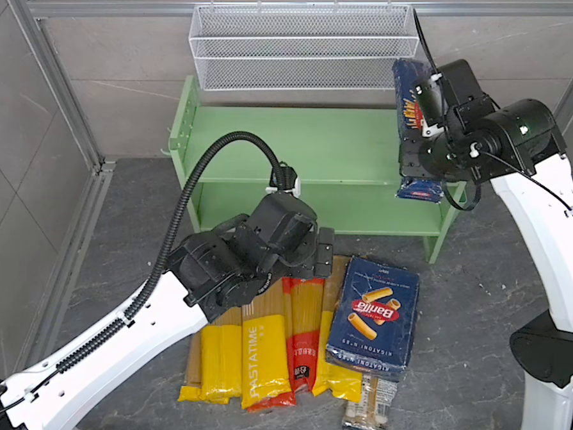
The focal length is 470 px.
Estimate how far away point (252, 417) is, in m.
0.822
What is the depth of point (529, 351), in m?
0.534
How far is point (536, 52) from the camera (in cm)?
103.4
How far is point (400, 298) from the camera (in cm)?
88.6
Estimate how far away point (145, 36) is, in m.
1.000
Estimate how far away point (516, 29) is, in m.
0.990
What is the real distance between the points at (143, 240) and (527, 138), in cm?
85.4
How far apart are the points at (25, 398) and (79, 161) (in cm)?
91.6
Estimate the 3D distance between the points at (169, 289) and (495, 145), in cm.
35.1
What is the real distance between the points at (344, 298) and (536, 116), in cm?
50.8
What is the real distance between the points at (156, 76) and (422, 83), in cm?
71.5
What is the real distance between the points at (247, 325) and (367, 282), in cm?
24.5
